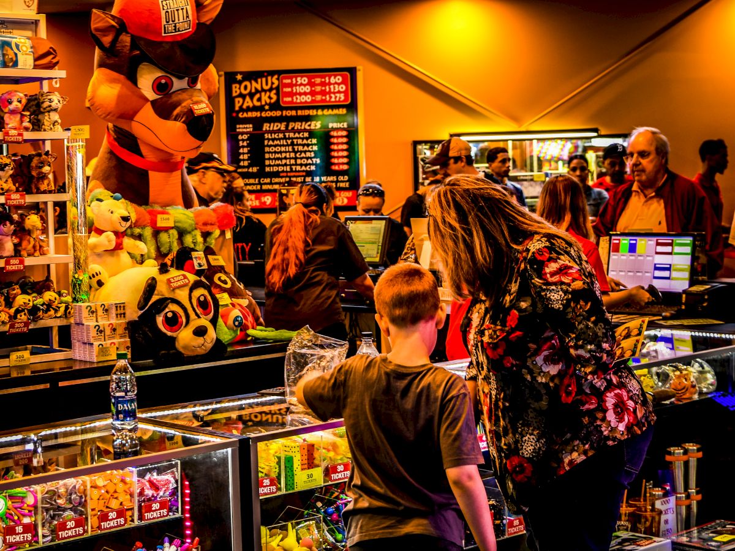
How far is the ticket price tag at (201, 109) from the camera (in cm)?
453.1
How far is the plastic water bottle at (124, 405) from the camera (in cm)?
267.0
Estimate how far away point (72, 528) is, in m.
2.297
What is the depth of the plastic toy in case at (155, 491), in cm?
244.7
